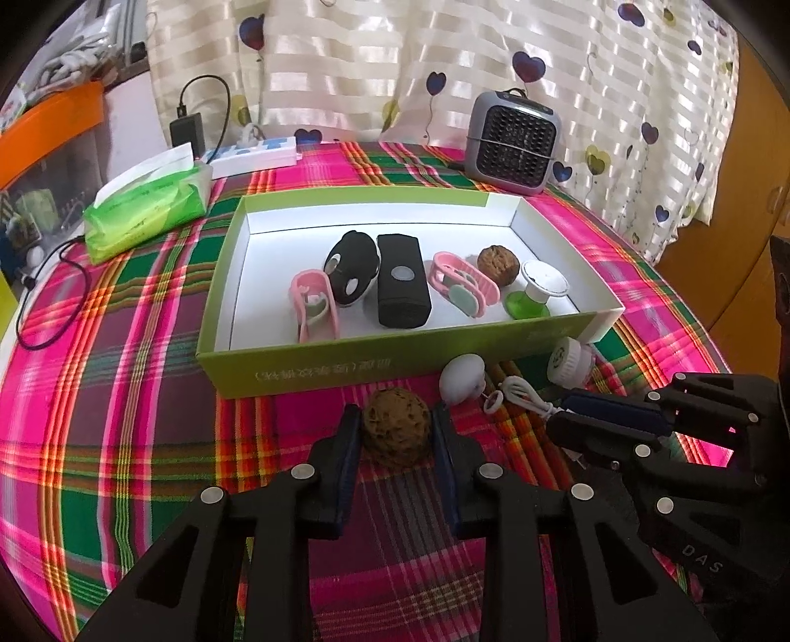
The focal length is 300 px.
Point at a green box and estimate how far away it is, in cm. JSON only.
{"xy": [345, 368], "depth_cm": 12.7}
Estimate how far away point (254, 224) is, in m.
0.207
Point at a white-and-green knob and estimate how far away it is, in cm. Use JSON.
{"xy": [537, 292], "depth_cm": 16.6}
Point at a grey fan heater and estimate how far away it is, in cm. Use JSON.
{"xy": [516, 140], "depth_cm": 30.1}
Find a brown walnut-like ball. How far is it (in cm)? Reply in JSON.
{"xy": [395, 429], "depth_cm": 10.3}
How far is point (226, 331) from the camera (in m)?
0.143
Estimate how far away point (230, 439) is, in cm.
11.6
